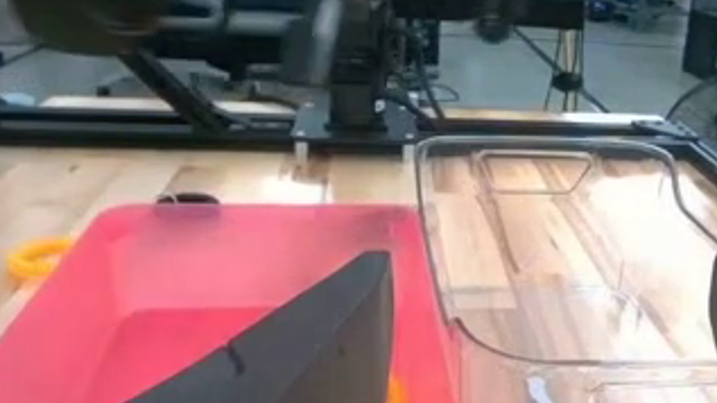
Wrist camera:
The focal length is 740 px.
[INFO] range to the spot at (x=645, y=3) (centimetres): 486
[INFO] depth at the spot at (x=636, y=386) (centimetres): 40
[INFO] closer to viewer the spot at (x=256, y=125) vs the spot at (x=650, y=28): spot at (x=256, y=125)
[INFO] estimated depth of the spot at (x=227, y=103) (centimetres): 88
